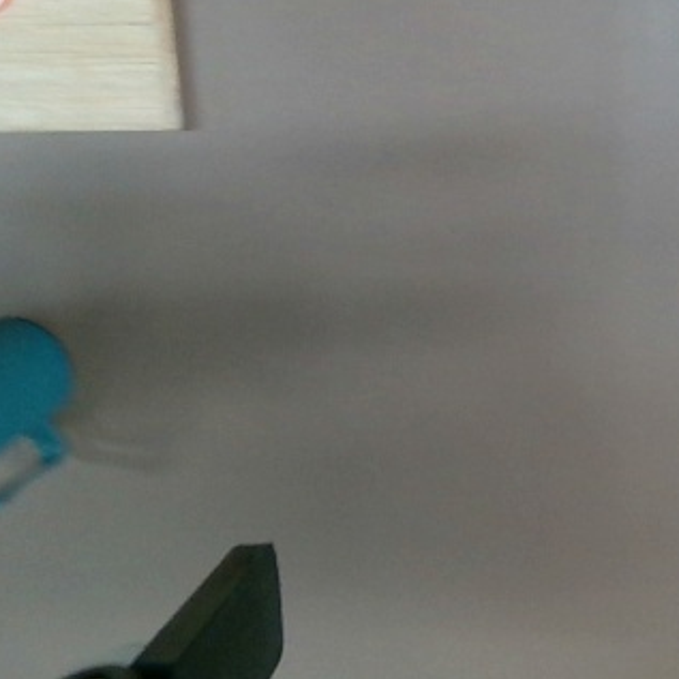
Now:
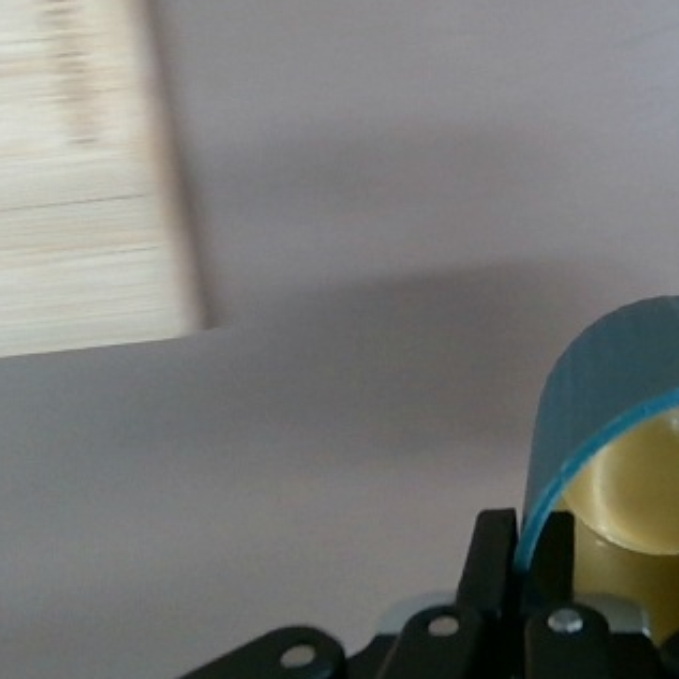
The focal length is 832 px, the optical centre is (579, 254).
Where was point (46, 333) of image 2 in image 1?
[75, 117]
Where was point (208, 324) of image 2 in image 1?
[187, 126]
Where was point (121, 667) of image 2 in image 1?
[108, 374]
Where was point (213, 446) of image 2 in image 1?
[185, 216]
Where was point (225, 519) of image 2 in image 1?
[190, 272]
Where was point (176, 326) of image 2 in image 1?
[162, 123]
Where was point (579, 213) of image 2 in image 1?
[458, 70]
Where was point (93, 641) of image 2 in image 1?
[90, 352]
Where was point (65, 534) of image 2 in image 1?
[77, 270]
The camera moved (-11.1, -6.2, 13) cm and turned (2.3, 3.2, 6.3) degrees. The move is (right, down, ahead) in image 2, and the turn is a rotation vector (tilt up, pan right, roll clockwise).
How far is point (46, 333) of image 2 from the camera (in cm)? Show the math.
Match in image 1: (75, 117)
Lens distortion: too large to triangulate
Depth ~ 35.3 cm
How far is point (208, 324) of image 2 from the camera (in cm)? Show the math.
Match in image 1: (187, 126)
Lens distortion: small
Corrected for the turn = (187, 126) rotated by (-2.3, -3.2, -6.3) degrees = (120, 204)
Parallax in y = 204 - 324 = -120 px
Pixels from centre = 204 - 254 = -50 px
Depth = (focal length * move down - pixels from centre * move ahead) / parallax = (832 * (-6.2) - (-50) * 13) / (-120) = (-5158.4 - (-650)) / (-120) = -4508.4 / (-120) = 37.6 cm
